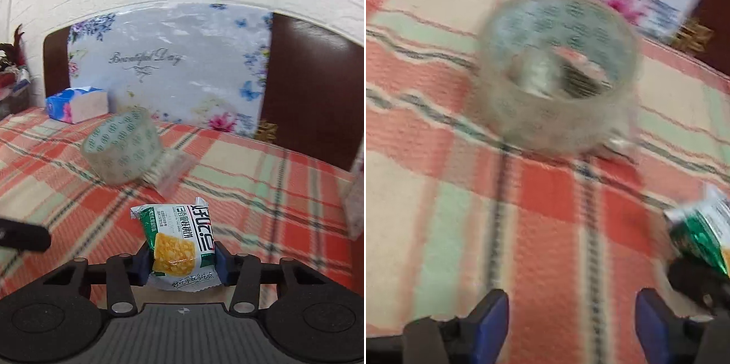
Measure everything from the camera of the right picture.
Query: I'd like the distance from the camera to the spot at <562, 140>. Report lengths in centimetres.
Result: 23.6 centimetres.
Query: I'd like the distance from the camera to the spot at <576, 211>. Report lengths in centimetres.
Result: 23.3 centimetres.
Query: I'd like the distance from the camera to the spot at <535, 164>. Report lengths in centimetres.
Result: 24.3 centimetres.
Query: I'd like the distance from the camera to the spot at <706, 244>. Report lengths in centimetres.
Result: 21.6 centimetres.
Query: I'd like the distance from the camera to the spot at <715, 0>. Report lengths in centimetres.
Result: 40.5 centimetres.
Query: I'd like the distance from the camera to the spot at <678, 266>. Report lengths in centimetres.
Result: 22.0 centimetres.
